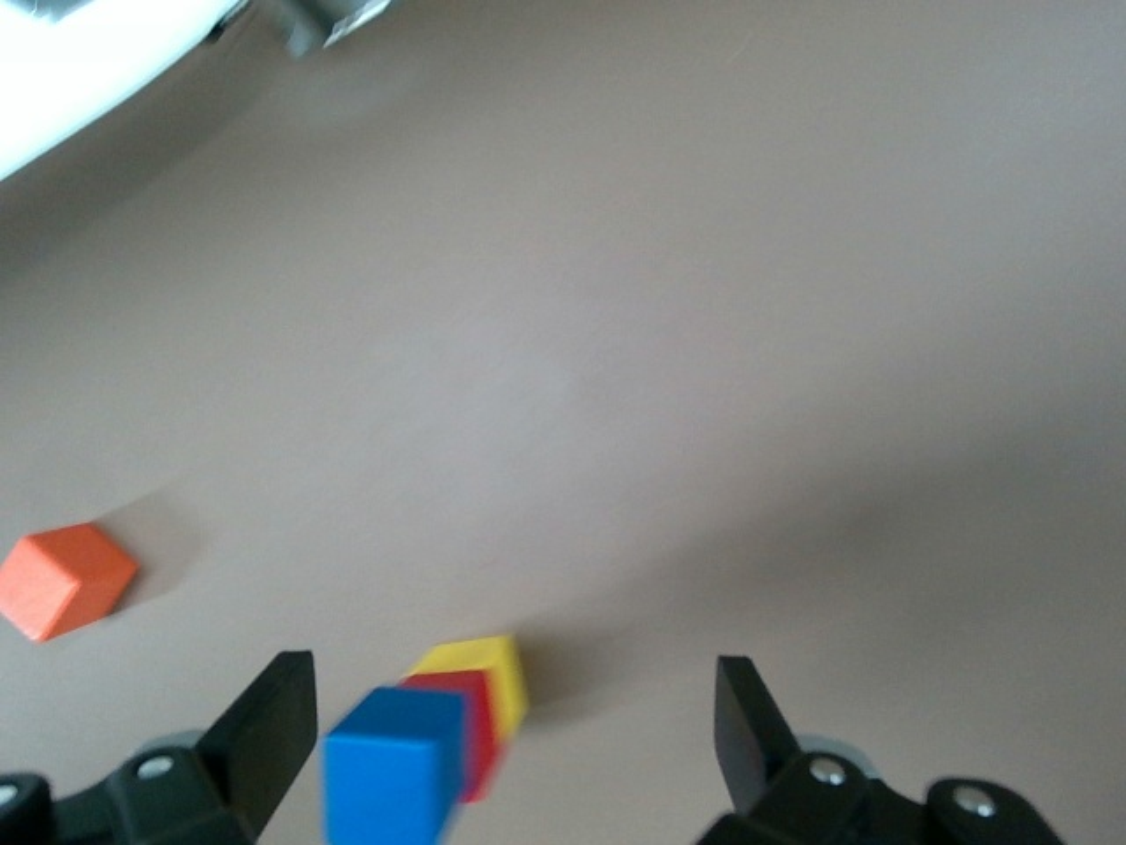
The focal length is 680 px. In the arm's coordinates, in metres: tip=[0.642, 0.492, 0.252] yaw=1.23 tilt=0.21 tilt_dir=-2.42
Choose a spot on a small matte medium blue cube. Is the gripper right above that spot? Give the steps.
Small matte medium blue cube: at (393, 756)
Where the gripper would land: (623, 517)
Error right in the image ~ -0.080 m
Error up in the image ~ -0.075 m
Image right, in the arm's axes = (cos(yaw), sin(yaw)) = (cos(1.23), sin(1.23)) = (0.334, 0.942)
Image up, in the arm's axes = (-sin(yaw), cos(yaw)) = (-0.942, 0.334)
Move = error right * image right + error up * image up = -0.080 * (0.334, 0.942) + (-0.075) * (-0.942, 0.334) = (0.044, -0.100) m
New position = tip + move = (0.642, 0.492) + (0.044, -0.100) = (0.686, 0.392) m
Distance to move = sqrt(0.044**2 + (-0.100)**2) = 0.109 m
Lined up (within 0.02 m)? 0.109 >= 0.02, so no
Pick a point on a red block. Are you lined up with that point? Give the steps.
Red block: at (482, 756)
Where the gripper would land: (623, 517)
Error right in the image ~ -0.062 m
Error up in the image ~ -0.106 m
Image right, in the arm's axes = (cos(yaw), sin(yaw)) = (cos(1.23), sin(1.23)) = (0.334, 0.942)
Image up, in the arm's axes = (-sin(yaw), cos(yaw)) = (-0.942, 0.334)
Move = error right * image right + error up * image up = -0.062 * (0.334, 0.942) + (-0.106) * (-0.942, 0.334) = (0.079, -0.094) m
New position = tip + move = (0.642, 0.492) + (0.079, -0.094) = (0.721, 0.398) m
Distance to move = sqrt(0.079**2 + (-0.094)**2) = 0.123 m
Lined up (within 0.02 m)? 0.123 >= 0.02, so no
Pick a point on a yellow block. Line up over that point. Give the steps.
Yellow block: at (489, 655)
Where the gripper would land: (623, 517)
Error right in the image ~ -0.076 m
Error up in the image ~ -0.077 m
Image right, in the arm's axes = (cos(yaw), sin(yaw)) = (cos(1.23), sin(1.23)) = (0.334, 0.942)
Image up, in the arm's axes = (-sin(yaw), cos(yaw)) = (-0.942, 0.334)
Move = error right * image right + error up * image up = -0.076 * (0.334, 0.942) + (-0.077) * (-0.942, 0.334) = (0.047, -0.097) m
New position = tip + move = (0.642, 0.492) + (0.047, -0.097) = (0.689, 0.395) m
Distance to move = sqrt(0.047**2 + (-0.097)**2) = 0.108 m
Already lined up (within 0.02 m)? 0.108 >= 0.02, so no
